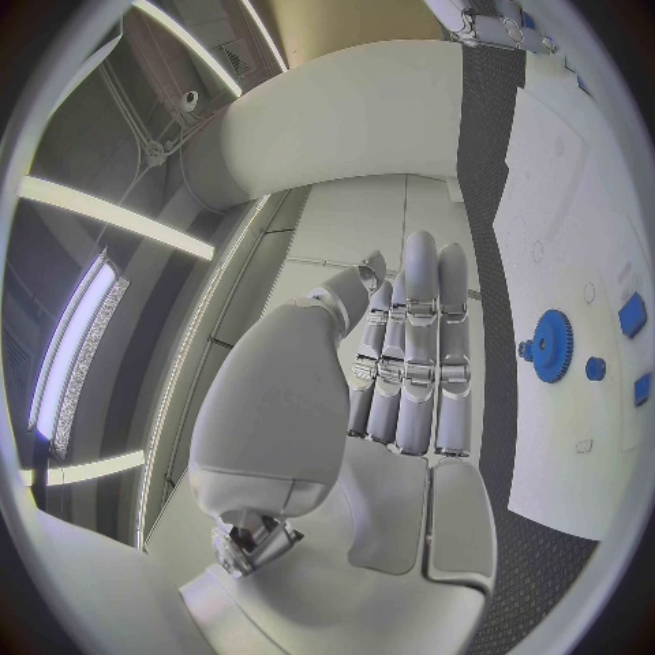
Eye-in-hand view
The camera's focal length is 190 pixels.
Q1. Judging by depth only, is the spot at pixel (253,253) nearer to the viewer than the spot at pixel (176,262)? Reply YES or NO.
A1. NO.

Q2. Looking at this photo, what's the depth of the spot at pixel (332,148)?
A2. 38.9 inches.

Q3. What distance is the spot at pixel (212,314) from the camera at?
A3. 58.6 inches.

